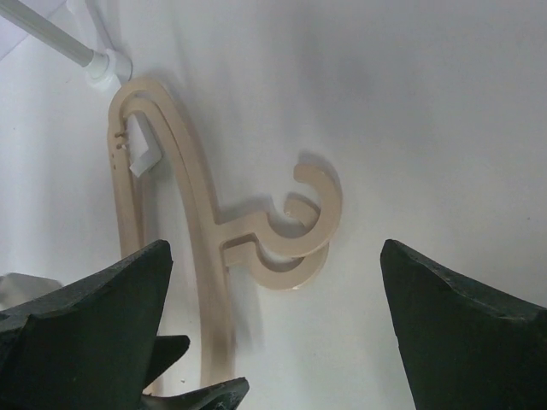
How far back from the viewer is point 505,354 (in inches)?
2.66

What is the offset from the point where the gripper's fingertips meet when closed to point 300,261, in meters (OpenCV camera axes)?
(0.022, 0.031, 0.160)

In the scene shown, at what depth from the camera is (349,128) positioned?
1.036 feet

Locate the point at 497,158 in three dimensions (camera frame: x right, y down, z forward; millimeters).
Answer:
(158, -33, 256)

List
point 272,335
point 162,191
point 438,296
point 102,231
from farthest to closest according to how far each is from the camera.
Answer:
point 102,231, point 162,191, point 272,335, point 438,296

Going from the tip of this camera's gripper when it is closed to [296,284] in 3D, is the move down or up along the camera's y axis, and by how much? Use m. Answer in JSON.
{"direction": "down", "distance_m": 0.049}

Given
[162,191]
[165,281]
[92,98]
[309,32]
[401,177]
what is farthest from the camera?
[92,98]

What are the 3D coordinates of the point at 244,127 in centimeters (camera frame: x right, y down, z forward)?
(-2.9, -7.8, 37.0)

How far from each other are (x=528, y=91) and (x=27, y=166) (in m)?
0.63

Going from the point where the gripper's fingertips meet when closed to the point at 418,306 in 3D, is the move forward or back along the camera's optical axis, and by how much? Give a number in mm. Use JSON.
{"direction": "back", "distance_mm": 40}

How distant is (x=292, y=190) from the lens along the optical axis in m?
0.33

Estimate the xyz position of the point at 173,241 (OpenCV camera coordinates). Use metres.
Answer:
(-0.102, 0.037, 0.379)

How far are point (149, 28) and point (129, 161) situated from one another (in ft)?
0.64

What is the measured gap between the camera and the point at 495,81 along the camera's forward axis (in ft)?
0.88

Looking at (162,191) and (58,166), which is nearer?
(162,191)

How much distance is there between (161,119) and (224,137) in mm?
94

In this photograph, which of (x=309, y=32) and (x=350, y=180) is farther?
(x=309, y=32)

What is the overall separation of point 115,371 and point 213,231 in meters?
0.26

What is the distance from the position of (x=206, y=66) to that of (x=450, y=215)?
306 millimetres

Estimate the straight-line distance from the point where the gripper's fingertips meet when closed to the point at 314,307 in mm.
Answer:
161

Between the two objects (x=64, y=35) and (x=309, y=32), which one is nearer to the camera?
(x=309, y=32)

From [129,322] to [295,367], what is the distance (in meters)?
0.21

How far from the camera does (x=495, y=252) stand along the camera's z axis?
0.799 ft

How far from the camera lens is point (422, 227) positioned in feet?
0.88

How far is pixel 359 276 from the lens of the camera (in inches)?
11.12

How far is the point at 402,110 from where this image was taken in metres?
0.30

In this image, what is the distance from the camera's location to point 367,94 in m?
0.32
